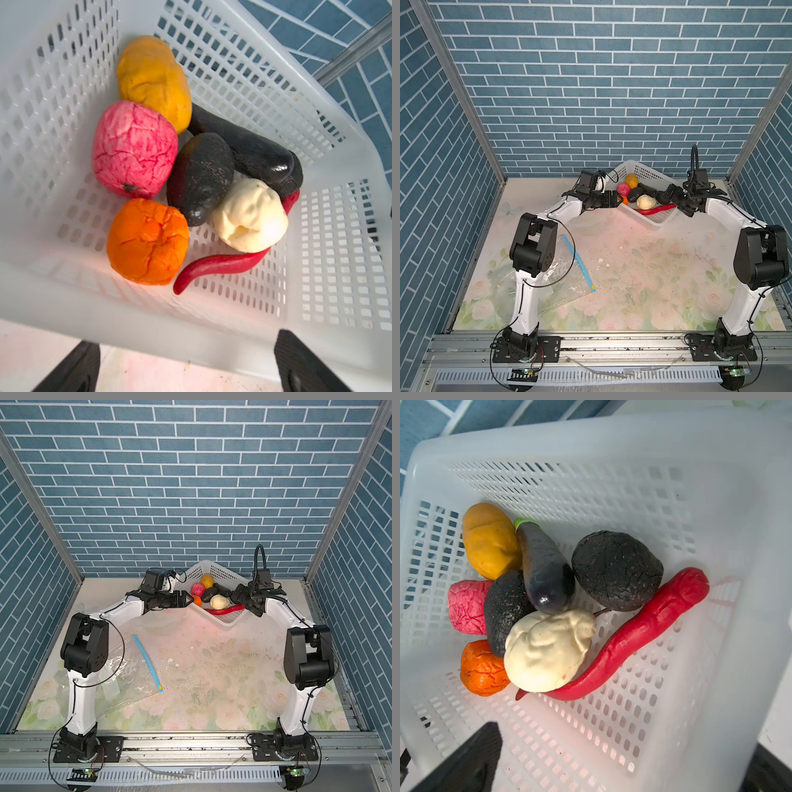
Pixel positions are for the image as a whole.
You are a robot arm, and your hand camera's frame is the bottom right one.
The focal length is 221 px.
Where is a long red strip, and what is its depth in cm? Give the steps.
Pixel: (635, 638)
Edge pixels: (556, 699), (704, 574)
Span in pixels = √((704 - 556)² + (699 - 574)²) = 194 px
Physical span ≈ 16.8 cm
Distance = focal length × physical span / span in pixels = 221 × 16.8 / 194 = 19.1 cm
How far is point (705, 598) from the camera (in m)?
0.175
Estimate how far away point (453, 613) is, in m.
0.249
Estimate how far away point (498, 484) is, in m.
0.205
